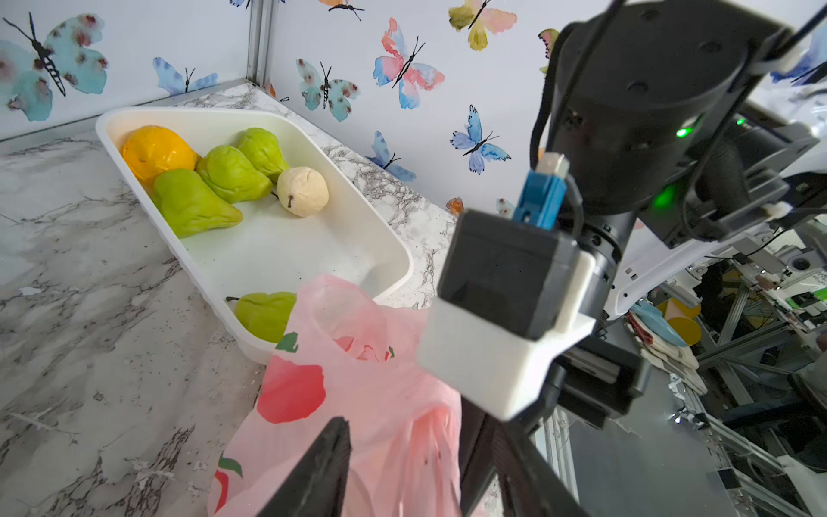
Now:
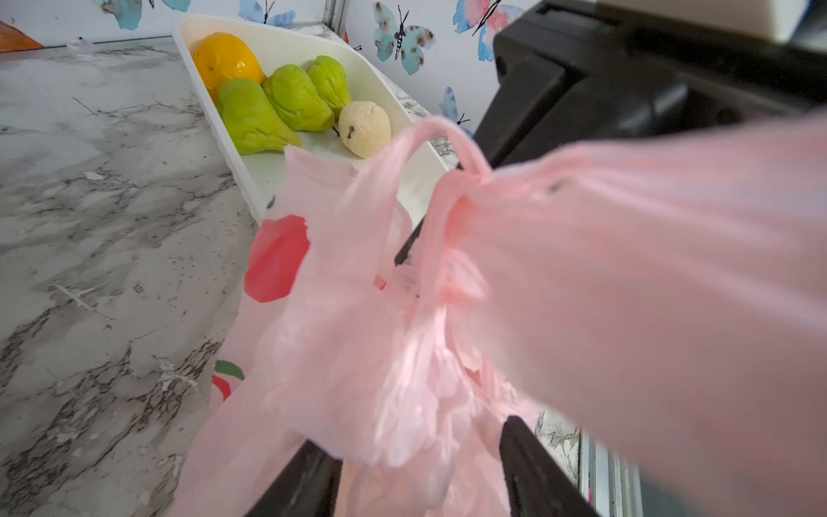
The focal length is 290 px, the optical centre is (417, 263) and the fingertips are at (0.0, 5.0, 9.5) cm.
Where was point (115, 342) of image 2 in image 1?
[84, 455]
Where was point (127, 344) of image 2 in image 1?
[96, 454]
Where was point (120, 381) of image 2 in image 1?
[96, 492]
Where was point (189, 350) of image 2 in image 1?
[160, 444]
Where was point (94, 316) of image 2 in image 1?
[58, 435]
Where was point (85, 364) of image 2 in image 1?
[56, 485]
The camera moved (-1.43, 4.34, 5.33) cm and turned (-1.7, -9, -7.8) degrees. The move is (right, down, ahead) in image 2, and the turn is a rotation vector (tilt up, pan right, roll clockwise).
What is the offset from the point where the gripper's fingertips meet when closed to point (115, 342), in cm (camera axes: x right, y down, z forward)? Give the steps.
In image 1: (84, 455)
Lens distortion: small
Without the rotation = (84, 455) rotated by (1.7, 9, 7.8) degrees = (160, 380)
Parallax in x = 160 − 115 = 45 px
Pixels from centre = 160 − 417 = -257 px
Depth = (focal length × move right − pixels from centre × move ahead) ÷ parallax = (290 × (-1.43) − (-257) × 5.33) ÷ 45 = (-414.7 − (-1369.81)) ÷ 45 = 955.11 ÷ 45 = 21.2 cm
Right of the camera ≈ -22.1 cm
Down from the camera ≈ 5.4 cm
From the fingertips = (right, down, depth) − fingertips = (-22.1, 5.4, 21.2) − (0.0, 5.0, 9.5) = (-22.1, 0.4, 11.7) cm
Is that point where the fingertips would close? no
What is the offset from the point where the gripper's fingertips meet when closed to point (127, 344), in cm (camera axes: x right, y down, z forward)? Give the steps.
In image 1: (96, 454)
Lens distortion: small
Without the rotation = (96, 454) rotated by (1.7, 9, 7.8) degrees = (169, 381)
Parallax in x = 169 − 127 = 42 px
Pixels from centre = 169 − 417 = -248 px
Depth = (focal length × move right − pixels from centre × move ahead) ÷ parallax = (290 × (-1.43) − (-248) × 5.33) ÷ 42 = (-414.7 − (-1321.84)) ÷ 42 = 907.14 ÷ 42 = 21.6 cm
Right of the camera ≈ -21.7 cm
Down from the camera ≈ 5.6 cm
From the fingertips = (right, down, depth) − fingertips = (-21.7, 5.6, 21.6) − (0.0, 5.0, 9.5) = (-21.7, 0.6, 12.1) cm
Is that point where the fingertips would close? no
